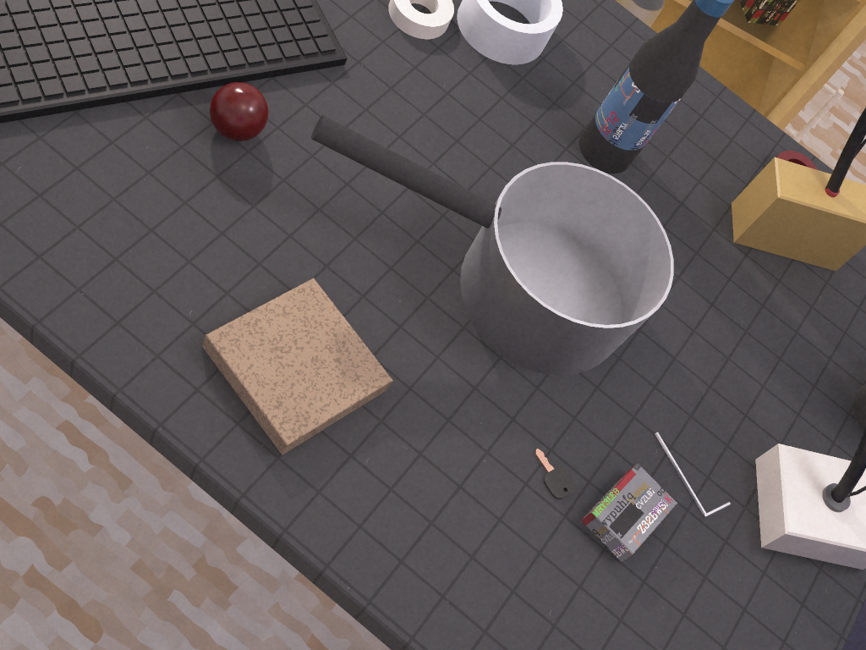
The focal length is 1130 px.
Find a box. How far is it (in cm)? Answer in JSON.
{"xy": [297, 365], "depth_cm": 92.3}
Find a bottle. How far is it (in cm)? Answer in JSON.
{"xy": [649, 89], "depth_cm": 106.2}
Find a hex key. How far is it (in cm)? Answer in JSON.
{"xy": [687, 484], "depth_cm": 100.7}
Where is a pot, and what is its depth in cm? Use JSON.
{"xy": [550, 249], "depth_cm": 108.8}
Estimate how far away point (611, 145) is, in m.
1.13
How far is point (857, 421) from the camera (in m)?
1.11
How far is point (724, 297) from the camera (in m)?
1.13
